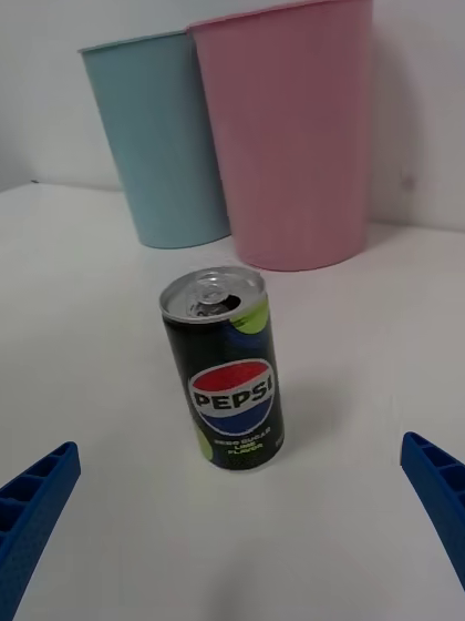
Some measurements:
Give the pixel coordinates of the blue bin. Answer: x=159, y=135
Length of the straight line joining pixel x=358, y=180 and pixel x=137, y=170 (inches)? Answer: ~9.7 inches
